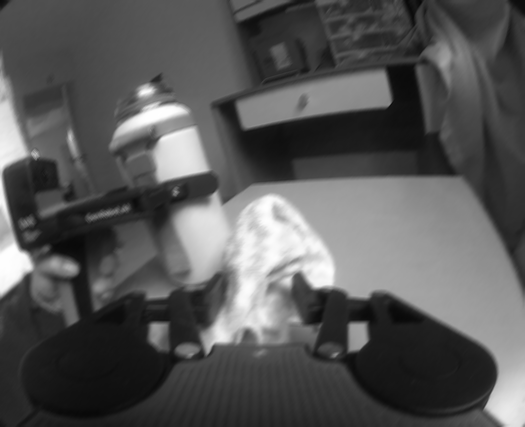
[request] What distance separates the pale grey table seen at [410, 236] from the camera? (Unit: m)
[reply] 0.204 metres
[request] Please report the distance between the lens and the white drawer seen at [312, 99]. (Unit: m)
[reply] 0.701 metres
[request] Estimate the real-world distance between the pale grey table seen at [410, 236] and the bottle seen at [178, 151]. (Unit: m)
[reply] 0.225 metres
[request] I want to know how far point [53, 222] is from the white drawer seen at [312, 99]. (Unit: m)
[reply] 0.761 metres
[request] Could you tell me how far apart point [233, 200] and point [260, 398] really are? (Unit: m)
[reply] 0.431 metres
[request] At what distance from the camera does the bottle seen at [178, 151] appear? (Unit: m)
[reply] 0.182 metres
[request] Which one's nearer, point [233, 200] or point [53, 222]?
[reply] point [53, 222]
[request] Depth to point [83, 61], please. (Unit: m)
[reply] 1.912 metres
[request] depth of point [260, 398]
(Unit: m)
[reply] 0.040 metres
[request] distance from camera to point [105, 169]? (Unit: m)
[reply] 2.610 metres
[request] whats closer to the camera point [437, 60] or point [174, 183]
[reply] point [174, 183]
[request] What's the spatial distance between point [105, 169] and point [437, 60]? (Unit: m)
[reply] 3.293 metres
